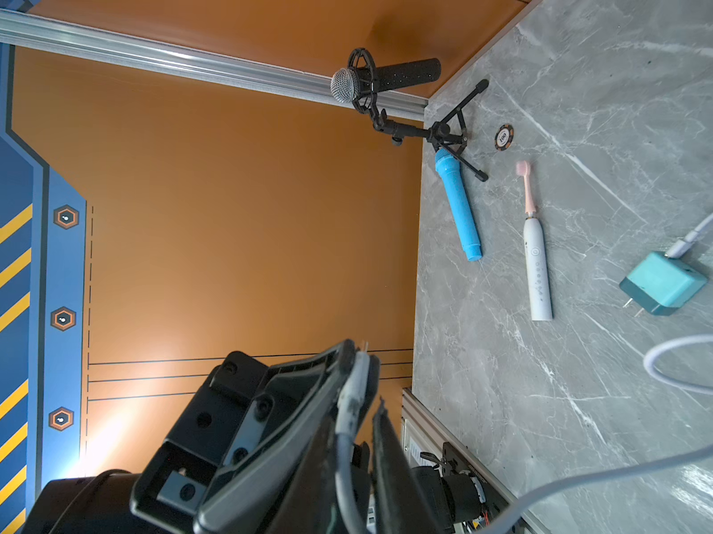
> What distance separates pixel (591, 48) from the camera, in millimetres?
369 millimeters
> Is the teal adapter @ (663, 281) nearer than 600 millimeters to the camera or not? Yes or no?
Yes
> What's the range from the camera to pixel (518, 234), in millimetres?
473 millimeters
